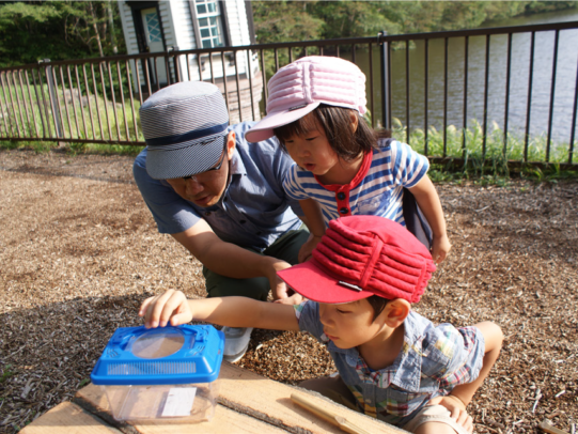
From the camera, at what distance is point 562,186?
3864 mm

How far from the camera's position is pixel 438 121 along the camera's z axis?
37.8 ft

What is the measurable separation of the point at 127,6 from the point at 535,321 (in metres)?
18.5

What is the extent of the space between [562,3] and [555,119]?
35.4m

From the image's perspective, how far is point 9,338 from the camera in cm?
264

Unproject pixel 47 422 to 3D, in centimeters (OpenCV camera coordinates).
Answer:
(-62, 53, 124)

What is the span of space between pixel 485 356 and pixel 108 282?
2.43 m

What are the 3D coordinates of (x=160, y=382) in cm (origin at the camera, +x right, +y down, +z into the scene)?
(-29, 38, 110)

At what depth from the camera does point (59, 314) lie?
2.84 m

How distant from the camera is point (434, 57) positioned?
24.7 metres

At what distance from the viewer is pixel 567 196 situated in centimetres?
368

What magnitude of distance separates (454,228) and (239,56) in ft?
43.1

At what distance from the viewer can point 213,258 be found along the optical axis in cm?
215

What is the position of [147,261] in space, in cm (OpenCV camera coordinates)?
(-101, 32, 345)

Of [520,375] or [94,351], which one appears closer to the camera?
[520,375]

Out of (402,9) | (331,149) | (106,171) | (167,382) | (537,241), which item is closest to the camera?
(167,382)

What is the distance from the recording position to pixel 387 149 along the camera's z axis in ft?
6.35

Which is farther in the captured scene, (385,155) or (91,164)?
(91,164)

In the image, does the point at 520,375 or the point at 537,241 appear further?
the point at 537,241

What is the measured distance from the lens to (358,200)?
1981 mm

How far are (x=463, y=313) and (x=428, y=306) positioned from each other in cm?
19

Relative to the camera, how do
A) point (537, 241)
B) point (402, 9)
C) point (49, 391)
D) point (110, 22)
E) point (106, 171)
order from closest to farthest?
point (49, 391) → point (537, 241) → point (106, 171) → point (110, 22) → point (402, 9)

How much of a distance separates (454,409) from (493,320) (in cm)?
95
